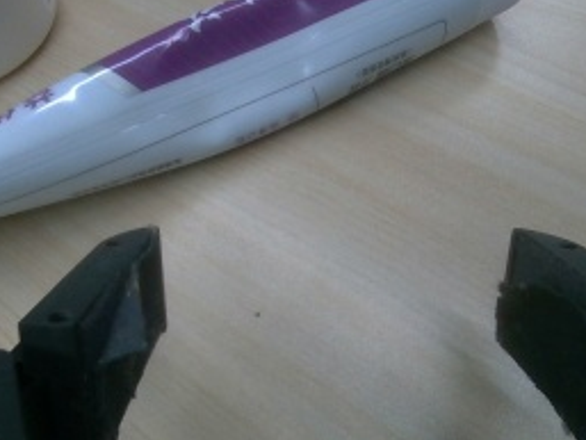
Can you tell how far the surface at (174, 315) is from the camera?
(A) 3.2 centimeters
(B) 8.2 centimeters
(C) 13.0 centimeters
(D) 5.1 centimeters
C
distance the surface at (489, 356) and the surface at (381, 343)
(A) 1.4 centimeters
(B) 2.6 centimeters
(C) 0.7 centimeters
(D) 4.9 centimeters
B
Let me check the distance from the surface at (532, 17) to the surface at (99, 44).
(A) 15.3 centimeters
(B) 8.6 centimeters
A
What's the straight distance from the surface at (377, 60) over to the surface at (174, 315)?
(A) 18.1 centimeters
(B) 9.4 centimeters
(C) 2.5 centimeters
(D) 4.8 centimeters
B
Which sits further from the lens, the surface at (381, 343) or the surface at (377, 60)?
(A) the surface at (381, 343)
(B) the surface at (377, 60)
B
